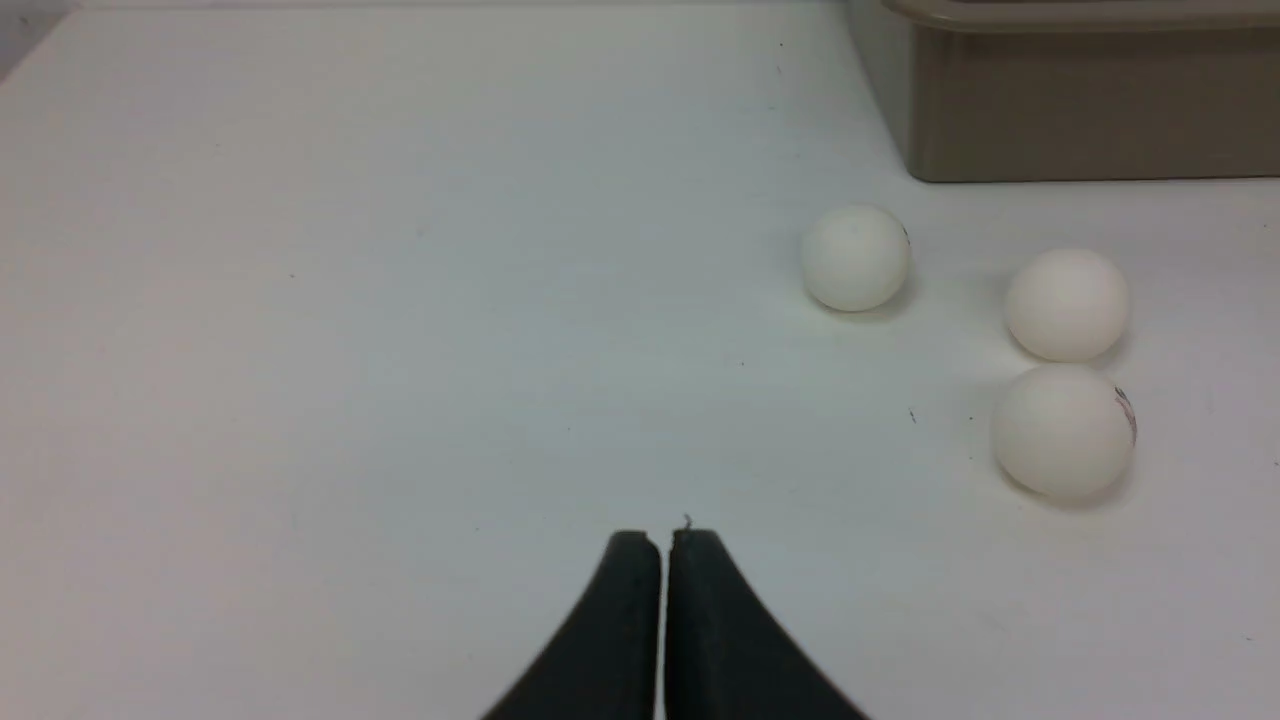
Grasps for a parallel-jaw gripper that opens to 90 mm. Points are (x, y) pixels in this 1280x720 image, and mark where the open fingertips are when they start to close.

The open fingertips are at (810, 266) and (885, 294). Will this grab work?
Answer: No

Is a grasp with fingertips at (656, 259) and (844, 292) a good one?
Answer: No

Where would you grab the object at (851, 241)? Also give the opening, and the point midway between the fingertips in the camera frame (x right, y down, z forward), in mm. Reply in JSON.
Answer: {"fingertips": [[765, 251], [938, 306]], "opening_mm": 68, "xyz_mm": [78, -35, 343]}

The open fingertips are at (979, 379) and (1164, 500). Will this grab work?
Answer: Yes

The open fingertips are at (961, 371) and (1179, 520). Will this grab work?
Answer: Yes

